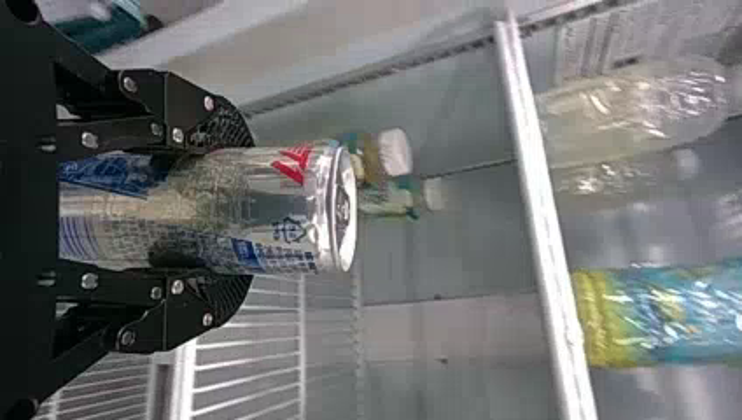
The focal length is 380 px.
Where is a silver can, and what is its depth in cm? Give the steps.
Location: (235, 210)
Edges: (204, 155), (210, 267)
Size in pixels = √((210 − 204)² + (267 − 155)²) = 112 px
Actual size ≈ 4.3 cm
Depth = focal length × actual size ÷ size in pixels = 380 × 4.3 ÷ 112 = 14.6 cm
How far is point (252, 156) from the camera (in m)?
0.149
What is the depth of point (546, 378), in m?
0.493
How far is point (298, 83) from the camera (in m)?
0.353
